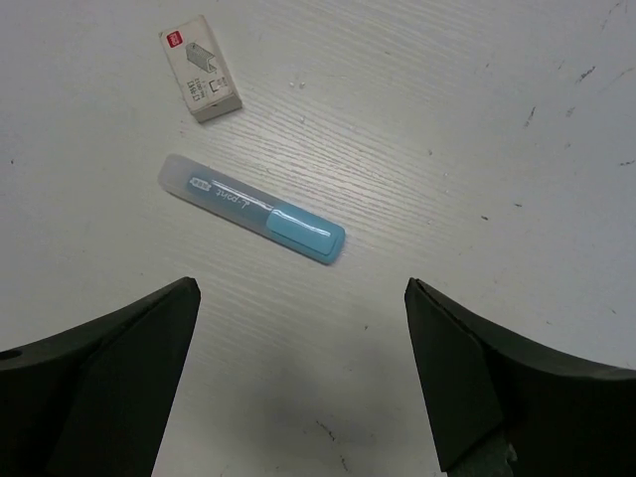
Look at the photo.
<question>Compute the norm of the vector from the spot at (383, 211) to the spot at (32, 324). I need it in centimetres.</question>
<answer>They're about 23 cm apart.</answer>
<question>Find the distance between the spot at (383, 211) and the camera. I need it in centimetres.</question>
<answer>24 cm, roughly.</answer>
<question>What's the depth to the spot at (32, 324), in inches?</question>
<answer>10 in or so.</answer>
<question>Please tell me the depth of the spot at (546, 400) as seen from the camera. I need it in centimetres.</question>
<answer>Estimated at 6 cm.</answer>
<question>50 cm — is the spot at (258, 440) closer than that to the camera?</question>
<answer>yes</answer>
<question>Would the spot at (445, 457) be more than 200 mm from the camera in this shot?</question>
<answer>no</answer>
